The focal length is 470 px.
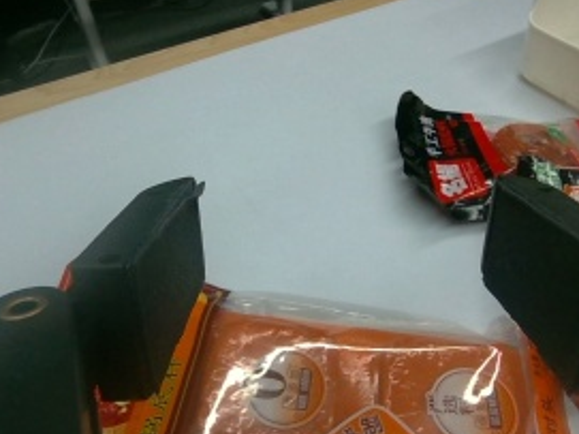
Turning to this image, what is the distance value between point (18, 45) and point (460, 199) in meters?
2.05

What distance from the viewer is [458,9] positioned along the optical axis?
0.51 metres

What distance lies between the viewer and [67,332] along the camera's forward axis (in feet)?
0.22

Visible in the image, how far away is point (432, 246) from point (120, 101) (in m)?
0.28

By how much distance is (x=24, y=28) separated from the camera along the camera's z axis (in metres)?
1.93

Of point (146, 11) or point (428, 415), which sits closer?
point (428, 415)

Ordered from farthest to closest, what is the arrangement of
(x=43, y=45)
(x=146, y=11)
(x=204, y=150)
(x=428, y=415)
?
1. (x=146, y=11)
2. (x=43, y=45)
3. (x=204, y=150)
4. (x=428, y=415)

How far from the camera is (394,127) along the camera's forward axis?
0.36m

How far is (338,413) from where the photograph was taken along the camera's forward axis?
0.624 ft

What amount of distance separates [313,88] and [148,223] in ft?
1.10

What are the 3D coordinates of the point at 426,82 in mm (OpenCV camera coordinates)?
(120, -118, 403)

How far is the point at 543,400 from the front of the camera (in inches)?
7.82

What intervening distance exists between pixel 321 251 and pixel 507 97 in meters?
0.23

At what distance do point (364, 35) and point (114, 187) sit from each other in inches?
11.47

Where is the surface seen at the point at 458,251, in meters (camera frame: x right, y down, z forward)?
(0.102, 0.021, 0.273)

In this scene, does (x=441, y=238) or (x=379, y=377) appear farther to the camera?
(x=441, y=238)

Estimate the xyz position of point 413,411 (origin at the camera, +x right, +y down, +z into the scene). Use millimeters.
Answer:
(52, 81, 188)

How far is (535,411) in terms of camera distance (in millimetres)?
192

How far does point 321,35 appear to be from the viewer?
467 millimetres

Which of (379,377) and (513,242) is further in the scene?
(379,377)

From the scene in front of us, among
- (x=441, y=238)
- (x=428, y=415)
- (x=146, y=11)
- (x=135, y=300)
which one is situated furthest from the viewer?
(x=146, y=11)

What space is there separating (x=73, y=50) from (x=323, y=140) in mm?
1776

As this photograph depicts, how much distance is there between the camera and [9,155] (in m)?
0.35
